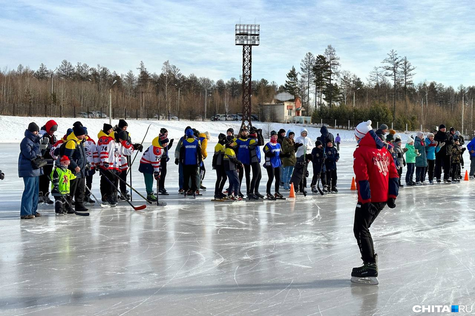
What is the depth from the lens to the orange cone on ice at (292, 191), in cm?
1116.0
